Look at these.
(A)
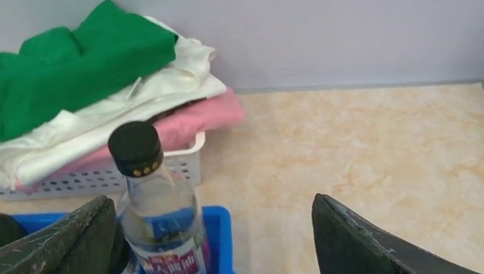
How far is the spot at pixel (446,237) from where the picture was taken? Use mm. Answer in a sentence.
The spot at pixel (446,237) appears at a camera distance of 468 mm.
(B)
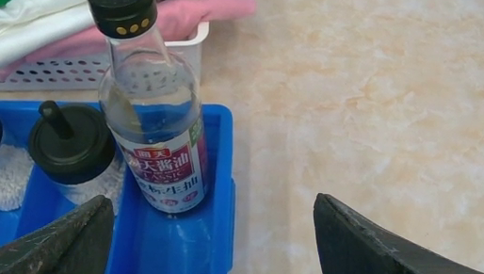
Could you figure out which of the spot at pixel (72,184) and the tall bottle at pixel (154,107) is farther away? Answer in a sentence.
Comparing how far the spot at pixel (72,184) and the tall bottle at pixel (154,107) are from the camera, the farther is the spot at pixel (72,184).
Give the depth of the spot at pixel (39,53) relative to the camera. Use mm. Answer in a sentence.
From the lens, the spot at pixel (39,53) is about 359 mm away.
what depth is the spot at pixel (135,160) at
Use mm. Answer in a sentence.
Along the camera's viewing axis, the spot at pixel (135,160) is 279 mm out.
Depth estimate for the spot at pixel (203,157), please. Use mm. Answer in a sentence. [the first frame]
The estimated depth of the spot at pixel (203,157) from the camera is 555 mm.
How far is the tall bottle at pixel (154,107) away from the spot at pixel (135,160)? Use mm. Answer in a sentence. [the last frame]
From the tall bottle at pixel (154,107) to the spot at pixel (135,160) it is 56 mm.
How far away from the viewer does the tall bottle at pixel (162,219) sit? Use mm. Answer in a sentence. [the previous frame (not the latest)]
The camera is separated from the tall bottle at pixel (162,219) by 290 mm.
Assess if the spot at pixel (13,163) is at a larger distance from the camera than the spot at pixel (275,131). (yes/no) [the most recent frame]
No.
